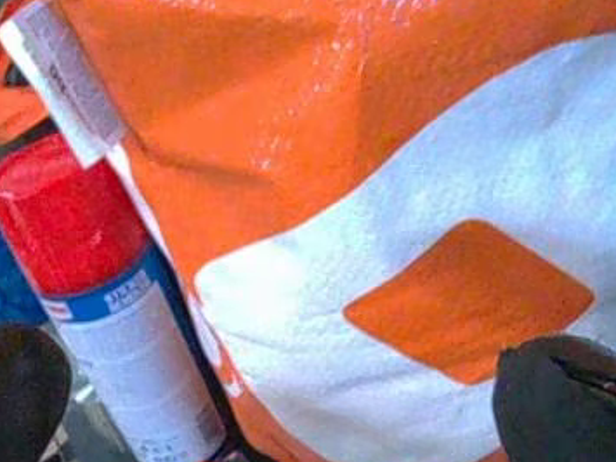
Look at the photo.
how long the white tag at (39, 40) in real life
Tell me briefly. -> 4.1 cm.
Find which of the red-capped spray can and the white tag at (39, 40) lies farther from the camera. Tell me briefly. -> Looks like the red-capped spray can.
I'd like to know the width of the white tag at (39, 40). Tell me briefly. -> 1.6 cm, roughly.
